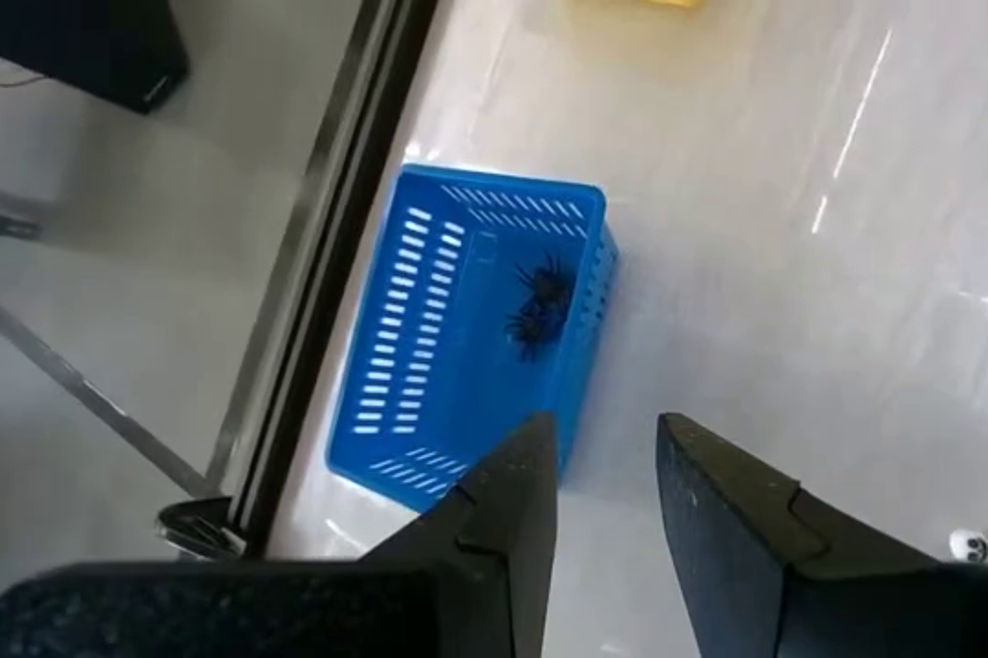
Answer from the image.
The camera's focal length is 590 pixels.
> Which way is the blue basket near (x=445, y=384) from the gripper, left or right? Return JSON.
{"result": "left"}
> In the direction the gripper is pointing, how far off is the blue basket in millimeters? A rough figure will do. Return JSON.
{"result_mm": 198}
